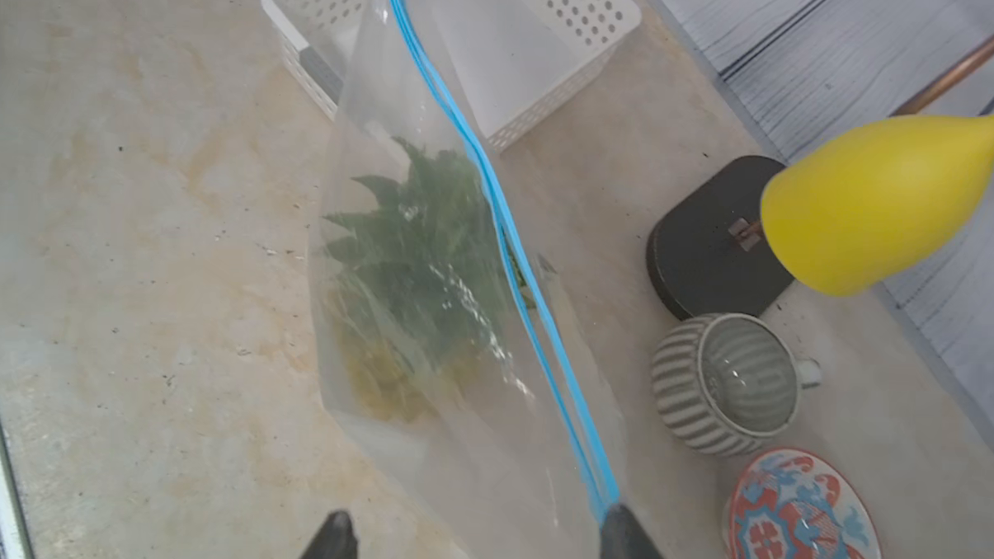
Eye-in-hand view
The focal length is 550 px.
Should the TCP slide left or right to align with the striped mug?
Right
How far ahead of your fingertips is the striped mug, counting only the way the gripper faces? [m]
0.248 m
